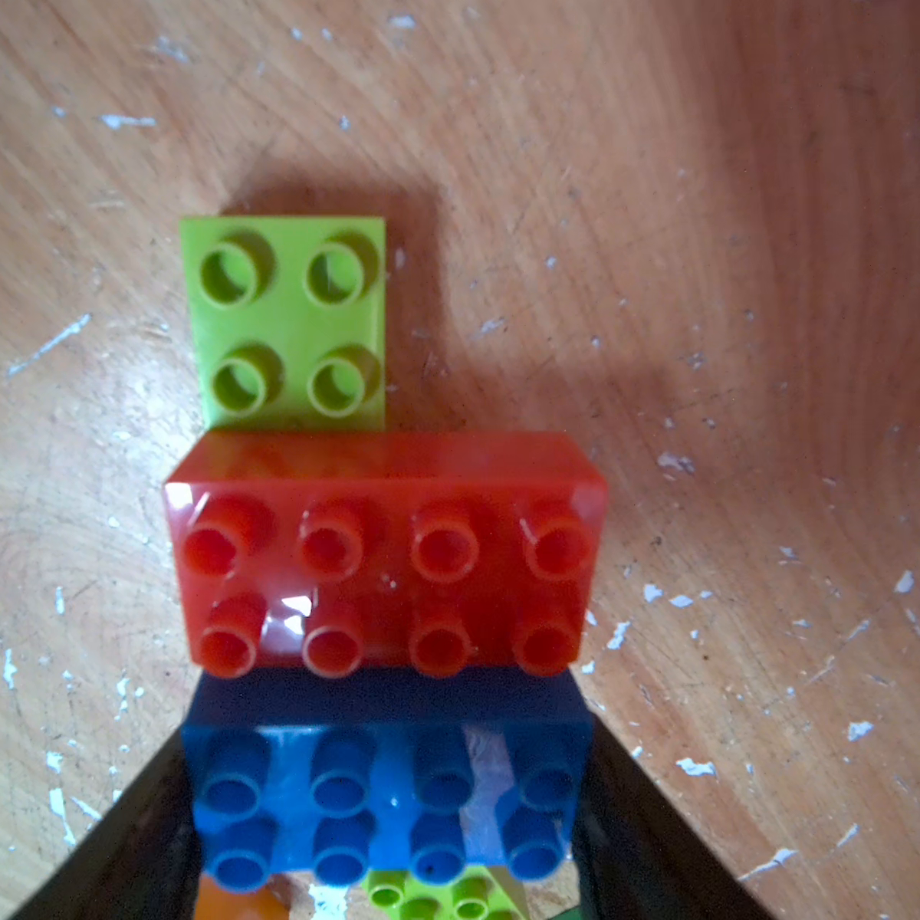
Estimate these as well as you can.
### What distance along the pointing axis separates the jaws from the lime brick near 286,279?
Still 0.020m.

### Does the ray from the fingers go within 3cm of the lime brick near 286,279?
No.

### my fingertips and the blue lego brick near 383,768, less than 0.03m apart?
Yes.

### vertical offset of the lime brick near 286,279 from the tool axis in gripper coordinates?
Shift 0.074m up.

